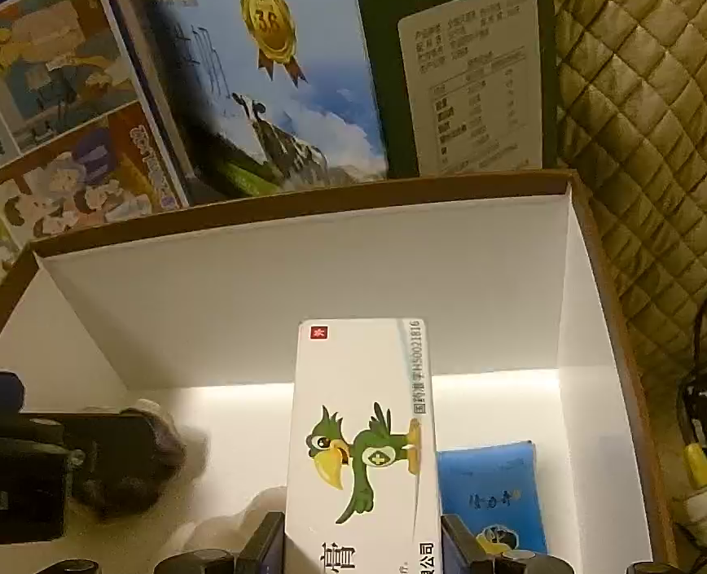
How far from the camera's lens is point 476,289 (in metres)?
0.266

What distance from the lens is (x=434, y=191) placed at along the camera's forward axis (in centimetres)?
23.5

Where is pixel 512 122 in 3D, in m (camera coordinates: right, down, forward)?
(0.083, -0.089, 0.311)

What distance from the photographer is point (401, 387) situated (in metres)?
0.151

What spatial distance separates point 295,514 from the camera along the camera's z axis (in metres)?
0.130

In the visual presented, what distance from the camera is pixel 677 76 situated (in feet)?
1.270

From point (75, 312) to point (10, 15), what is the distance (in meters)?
0.189

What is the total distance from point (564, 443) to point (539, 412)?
21 millimetres

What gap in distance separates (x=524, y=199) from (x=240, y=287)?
129 mm

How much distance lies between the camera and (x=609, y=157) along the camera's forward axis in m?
0.425

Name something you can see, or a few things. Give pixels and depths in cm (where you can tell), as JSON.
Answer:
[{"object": "green parrot", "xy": [364, 496], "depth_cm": 13.2}, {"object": "blue tube", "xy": [494, 496], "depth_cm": 24.7}, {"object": "dark purple scrunchie", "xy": [171, 452]}]

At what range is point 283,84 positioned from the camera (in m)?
0.304

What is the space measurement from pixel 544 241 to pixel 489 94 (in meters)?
0.091

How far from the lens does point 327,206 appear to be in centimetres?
24.4

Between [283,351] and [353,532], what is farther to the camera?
[283,351]

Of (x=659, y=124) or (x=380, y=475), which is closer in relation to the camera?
(x=380, y=475)

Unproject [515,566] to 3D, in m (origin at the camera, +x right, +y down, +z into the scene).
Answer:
(0.027, 0.046, 0.092)

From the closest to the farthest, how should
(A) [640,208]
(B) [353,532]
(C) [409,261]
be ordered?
(B) [353,532], (C) [409,261], (A) [640,208]
